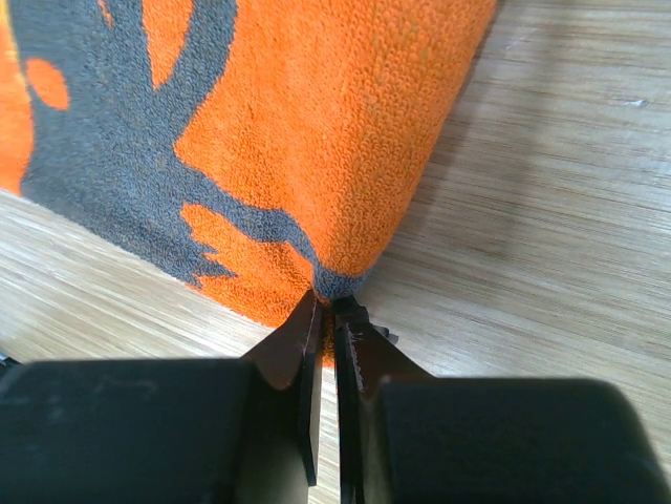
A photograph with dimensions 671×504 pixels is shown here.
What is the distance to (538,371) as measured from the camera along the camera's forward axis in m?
0.128

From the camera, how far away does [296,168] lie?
0.119 meters

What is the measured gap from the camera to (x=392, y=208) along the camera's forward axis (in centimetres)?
11.4

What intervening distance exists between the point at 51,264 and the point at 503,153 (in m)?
0.259

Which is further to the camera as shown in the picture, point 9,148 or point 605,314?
point 9,148

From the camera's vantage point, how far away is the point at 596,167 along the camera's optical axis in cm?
9.7

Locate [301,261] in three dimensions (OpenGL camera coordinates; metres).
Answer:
(-0.012, -0.003, -0.137)

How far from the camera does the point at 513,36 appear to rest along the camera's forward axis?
0.092 m

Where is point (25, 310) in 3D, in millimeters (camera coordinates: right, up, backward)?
(-227, -43, -296)

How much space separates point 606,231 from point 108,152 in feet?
0.542

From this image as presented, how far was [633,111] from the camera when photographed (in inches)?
3.49

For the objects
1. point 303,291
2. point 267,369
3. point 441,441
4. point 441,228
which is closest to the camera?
point 441,441

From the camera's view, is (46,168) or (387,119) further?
(46,168)

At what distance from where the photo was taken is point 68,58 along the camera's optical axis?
14.2cm

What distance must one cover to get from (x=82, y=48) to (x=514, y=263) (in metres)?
0.155

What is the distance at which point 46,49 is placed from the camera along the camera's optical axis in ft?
0.474

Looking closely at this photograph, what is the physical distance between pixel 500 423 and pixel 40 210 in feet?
0.857

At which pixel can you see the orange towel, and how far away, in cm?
(346,127), 10.5 cm
